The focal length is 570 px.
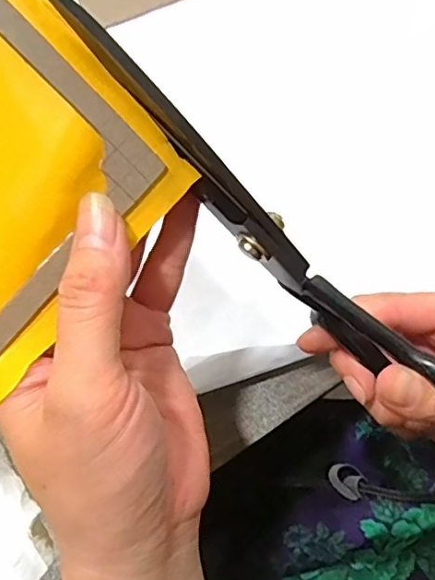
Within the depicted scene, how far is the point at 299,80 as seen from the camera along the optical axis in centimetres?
50.3

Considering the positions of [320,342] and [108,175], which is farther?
[320,342]

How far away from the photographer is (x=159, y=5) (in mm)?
484

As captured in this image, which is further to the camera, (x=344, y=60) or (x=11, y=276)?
(x=344, y=60)

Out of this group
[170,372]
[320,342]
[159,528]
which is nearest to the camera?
[159,528]

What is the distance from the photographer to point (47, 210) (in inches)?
7.32

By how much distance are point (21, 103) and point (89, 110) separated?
0.020 m

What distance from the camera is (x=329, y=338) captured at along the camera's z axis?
255 mm

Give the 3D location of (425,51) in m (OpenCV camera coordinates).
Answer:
(0.182, -0.209, 0.499)

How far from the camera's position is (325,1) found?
490 mm

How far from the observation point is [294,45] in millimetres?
497

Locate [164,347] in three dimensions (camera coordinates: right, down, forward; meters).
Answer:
(-0.021, 0.023, 0.227)

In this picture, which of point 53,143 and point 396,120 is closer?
point 53,143

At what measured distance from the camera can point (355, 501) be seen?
0.377 meters

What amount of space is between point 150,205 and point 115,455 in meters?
0.084

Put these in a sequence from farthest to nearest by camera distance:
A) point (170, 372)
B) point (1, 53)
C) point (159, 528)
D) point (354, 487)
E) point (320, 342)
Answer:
point (354, 487) → point (320, 342) → point (170, 372) → point (159, 528) → point (1, 53)

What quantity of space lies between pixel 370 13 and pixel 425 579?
0.443 m

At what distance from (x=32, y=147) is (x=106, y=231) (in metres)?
0.035

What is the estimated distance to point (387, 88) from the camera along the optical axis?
0.507 m

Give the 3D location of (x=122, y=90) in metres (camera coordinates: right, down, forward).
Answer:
(-0.031, -0.064, 0.185)

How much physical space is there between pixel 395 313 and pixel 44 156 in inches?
6.40

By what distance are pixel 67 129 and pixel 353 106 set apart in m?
0.386

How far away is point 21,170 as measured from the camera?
182 mm
